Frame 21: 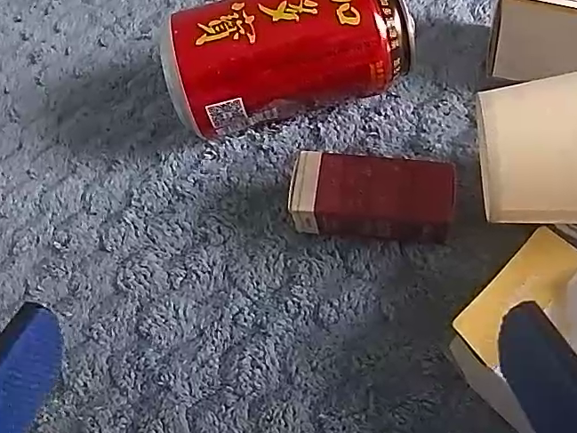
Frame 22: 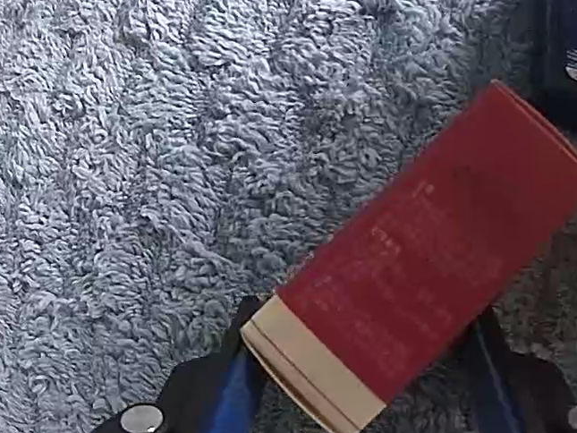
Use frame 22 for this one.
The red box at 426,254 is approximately 2.8cm in width.
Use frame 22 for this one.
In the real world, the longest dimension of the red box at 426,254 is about 6.8cm.
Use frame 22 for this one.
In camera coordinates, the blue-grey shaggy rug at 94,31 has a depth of 14.5cm.
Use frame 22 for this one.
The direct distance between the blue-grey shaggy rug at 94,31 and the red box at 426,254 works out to 11.9cm.
